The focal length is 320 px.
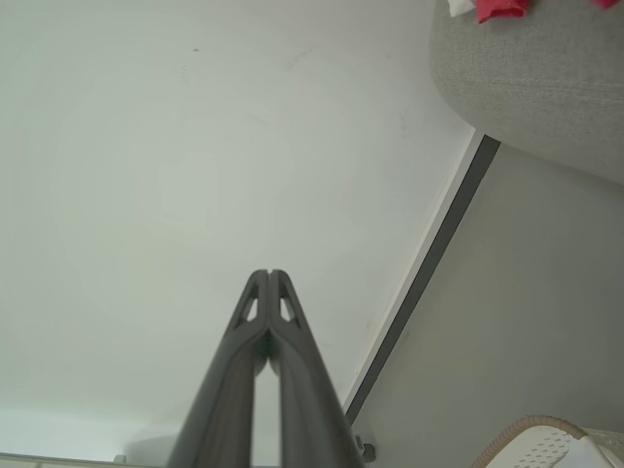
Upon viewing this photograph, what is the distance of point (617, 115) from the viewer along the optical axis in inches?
7.47

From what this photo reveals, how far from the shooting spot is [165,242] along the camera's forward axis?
64.5 centimetres

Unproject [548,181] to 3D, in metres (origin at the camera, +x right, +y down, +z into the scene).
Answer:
(0.391, -0.087, 0.576)

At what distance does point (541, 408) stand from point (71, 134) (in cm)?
89.7

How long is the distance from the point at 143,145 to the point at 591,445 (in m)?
0.720

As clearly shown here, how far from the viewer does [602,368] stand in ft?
1.442

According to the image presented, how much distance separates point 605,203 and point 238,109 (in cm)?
57.4

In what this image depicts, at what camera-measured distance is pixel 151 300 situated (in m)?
0.704

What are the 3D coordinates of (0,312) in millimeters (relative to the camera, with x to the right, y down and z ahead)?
(-727, 182, 634)

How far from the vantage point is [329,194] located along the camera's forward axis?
66.4cm

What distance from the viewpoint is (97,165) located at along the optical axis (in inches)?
21.74

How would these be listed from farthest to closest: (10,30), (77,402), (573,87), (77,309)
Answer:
(77,402), (77,309), (10,30), (573,87)

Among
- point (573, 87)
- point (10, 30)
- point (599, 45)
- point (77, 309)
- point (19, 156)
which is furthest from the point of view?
point (77, 309)

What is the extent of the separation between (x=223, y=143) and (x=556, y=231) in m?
0.576

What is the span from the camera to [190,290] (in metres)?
0.709

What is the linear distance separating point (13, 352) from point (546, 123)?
3.580 ft

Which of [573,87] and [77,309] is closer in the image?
[573,87]

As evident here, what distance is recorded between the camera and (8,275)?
60.2 centimetres

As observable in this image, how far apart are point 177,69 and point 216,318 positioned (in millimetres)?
538

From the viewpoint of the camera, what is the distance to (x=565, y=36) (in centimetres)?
20.0

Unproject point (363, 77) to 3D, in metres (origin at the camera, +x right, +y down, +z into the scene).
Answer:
(0.084, -0.268, 0.578)

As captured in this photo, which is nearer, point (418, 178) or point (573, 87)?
point (573, 87)

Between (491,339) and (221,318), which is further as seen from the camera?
(221,318)
